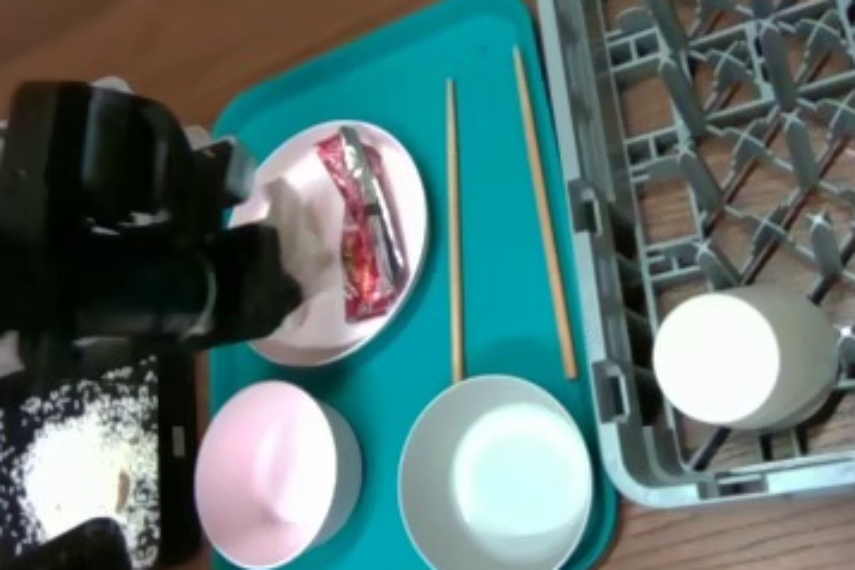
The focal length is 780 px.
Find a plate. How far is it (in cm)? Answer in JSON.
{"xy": [319, 338], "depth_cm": 56.6}
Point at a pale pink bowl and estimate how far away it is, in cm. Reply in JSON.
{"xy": [281, 470], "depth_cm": 54.4}
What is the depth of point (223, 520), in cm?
53.1
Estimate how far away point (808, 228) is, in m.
0.44
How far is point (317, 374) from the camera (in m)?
0.57
